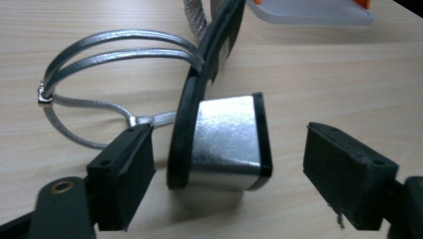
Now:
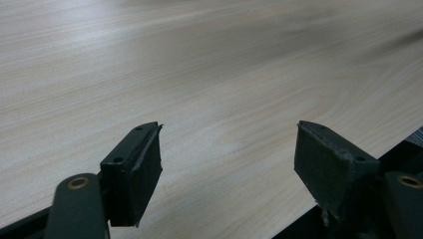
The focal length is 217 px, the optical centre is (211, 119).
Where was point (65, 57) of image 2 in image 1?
[163, 72]
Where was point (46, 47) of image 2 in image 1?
[149, 62]
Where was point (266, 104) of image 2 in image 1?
hidden
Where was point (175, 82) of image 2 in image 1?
hidden
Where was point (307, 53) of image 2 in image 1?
[367, 108]
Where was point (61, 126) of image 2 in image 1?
[158, 130]
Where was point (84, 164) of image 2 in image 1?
hidden
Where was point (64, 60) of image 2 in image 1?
[162, 75]
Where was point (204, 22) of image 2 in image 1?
[276, 64]
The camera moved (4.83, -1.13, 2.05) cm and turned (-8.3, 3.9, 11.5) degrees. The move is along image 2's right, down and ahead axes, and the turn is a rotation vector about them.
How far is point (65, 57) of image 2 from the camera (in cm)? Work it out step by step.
Same point in image 1: (163, 72)
Lens distortion: small
Corrected for the turn = (163, 72) rotated by (8.3, -3.9, -11.5) degrees = (133, 50)
Shift in x = 133 − 65 = 68 px
Pixels from centre = 133 − 211 = -78 px
Depth = (focal length × move right − pixels from centre × move ahead) ÷ shift = (217 × 4.83 − (-78) × 2.05) ÷ 68 = (1048.11 − (-159.9)) ÷ 68 = 1208.01 ÷ 68 = 17.8 cm
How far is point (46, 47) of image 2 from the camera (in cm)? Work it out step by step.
Same point in image 1: (149, 62)
Lens distortion: small
Corrected for the turn = (149, 62) rotated by (8.3, -3.9, -11.5) degrees = (115, 42)
Shift in x = 115 − 46 = 69 px
Pixels from centre = 115 − 211 = -96 px
Depth = (focal length × move right − pixels from centre × move ahead) ÷ shift = (217 × 4.83 − (-96) × 2.05) ÷ 69 = (1048.11 − (-196.8)) ÷ 69 = 1244.91 ÷ 69 = 18.0 cm
